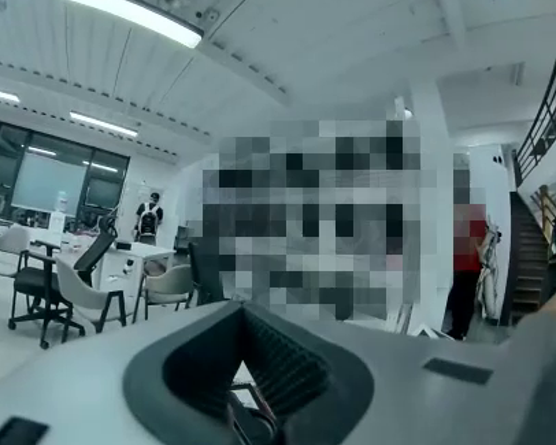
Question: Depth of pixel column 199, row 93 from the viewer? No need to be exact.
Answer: 233 cm.

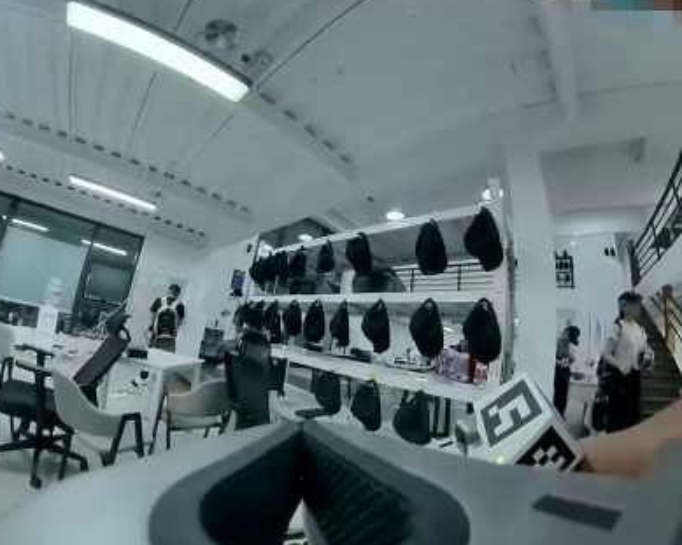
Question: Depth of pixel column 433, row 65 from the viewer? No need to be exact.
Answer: 152 cm.

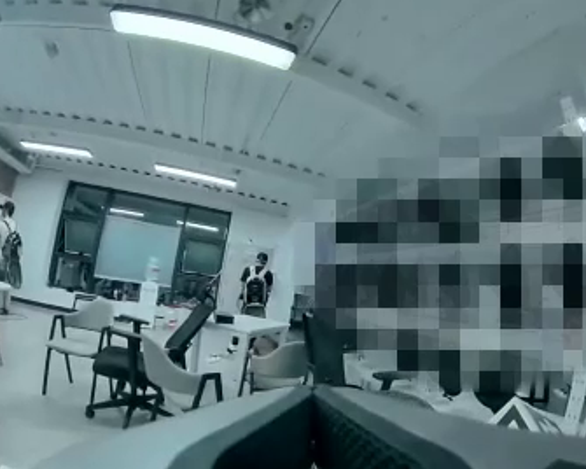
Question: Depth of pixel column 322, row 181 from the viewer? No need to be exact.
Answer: 397 cm.

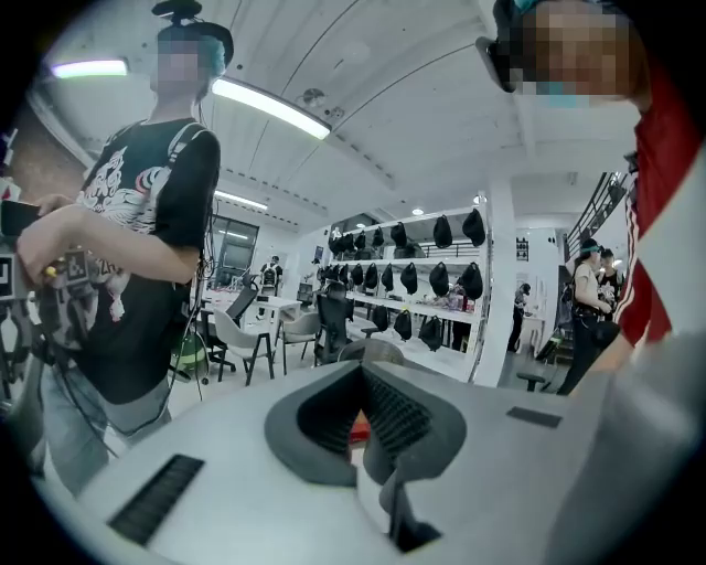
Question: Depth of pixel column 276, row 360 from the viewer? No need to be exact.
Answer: 196 cm.

